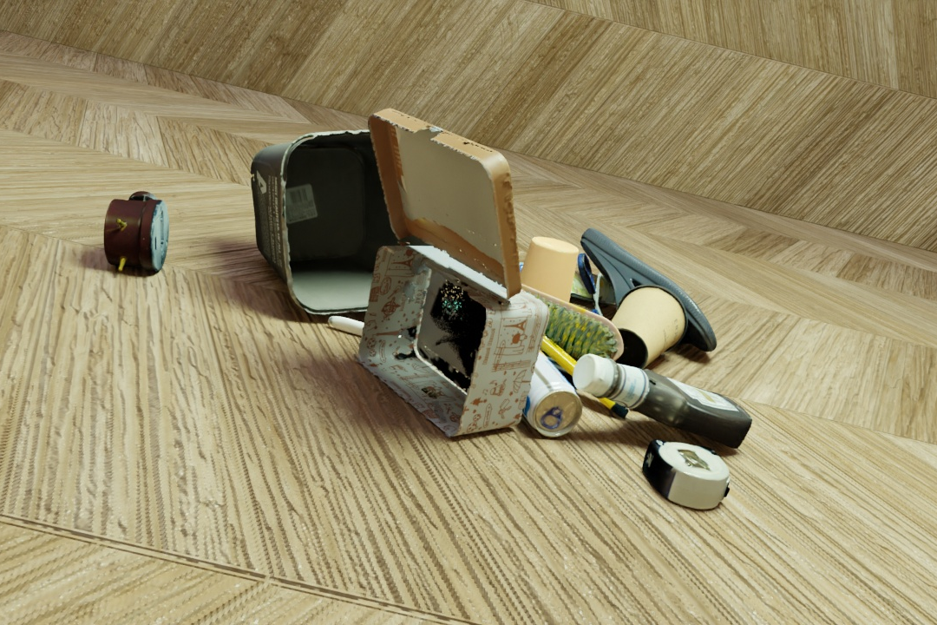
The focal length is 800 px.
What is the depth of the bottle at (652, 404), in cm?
77.6
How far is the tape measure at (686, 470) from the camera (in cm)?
69.6
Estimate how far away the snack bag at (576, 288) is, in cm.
120.5
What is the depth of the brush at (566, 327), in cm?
90.4
